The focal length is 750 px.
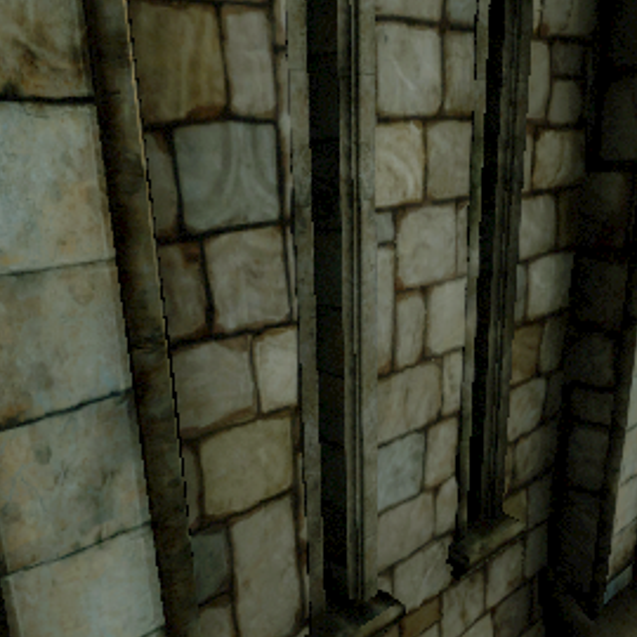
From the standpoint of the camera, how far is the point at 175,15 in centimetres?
206

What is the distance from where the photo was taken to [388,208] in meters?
2.76

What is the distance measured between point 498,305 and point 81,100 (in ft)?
7.45

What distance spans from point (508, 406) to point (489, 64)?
1478mm

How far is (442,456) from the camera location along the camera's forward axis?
10.6ft

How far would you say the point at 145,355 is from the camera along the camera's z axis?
1.71 meters

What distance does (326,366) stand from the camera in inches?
111

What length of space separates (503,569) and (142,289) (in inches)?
113

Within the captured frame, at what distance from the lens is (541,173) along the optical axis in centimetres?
347

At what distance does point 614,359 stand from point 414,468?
4.29ft

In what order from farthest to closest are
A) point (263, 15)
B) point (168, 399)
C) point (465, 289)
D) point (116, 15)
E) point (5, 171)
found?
point (465, 289) → point (263, 15) → point (168, 399) → point (116, 15) → point (5, 171)

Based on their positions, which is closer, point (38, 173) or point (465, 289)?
point (38, 173)

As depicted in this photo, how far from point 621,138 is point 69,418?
2.93 metres

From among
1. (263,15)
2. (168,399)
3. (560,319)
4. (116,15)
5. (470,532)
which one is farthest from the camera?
(560,319)

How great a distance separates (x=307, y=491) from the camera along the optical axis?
2.62 meters

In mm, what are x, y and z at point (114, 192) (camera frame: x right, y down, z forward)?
(-430, -250, 1636)

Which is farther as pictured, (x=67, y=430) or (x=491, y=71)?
(x=491, y=71)

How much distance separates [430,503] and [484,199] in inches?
52.3

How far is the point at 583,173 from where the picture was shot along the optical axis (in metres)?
3.74

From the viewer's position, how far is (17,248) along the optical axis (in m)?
1.51

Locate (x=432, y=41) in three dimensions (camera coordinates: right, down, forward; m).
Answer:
(0.40, -0.94, 2.83)

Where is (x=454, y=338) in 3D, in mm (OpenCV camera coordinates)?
(564, 108, 3182)
